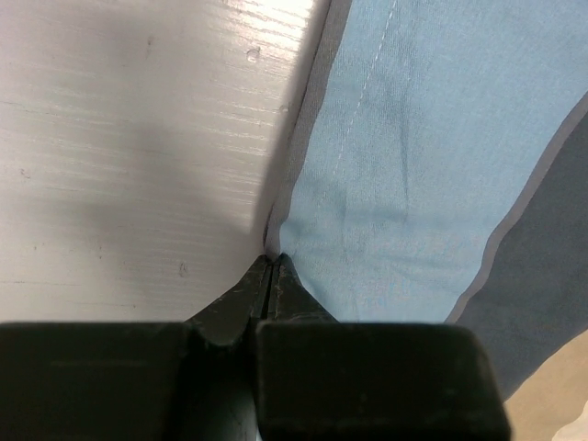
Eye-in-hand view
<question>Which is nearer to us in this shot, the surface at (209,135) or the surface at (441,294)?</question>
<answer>the surface at (209,135)</answer>
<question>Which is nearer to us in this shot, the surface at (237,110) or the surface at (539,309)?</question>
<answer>the surface at (237,110)</answer>
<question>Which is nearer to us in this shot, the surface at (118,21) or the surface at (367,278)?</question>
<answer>the surface at (118,21)</answer>
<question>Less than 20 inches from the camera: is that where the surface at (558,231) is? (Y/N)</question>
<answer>Y</answer>
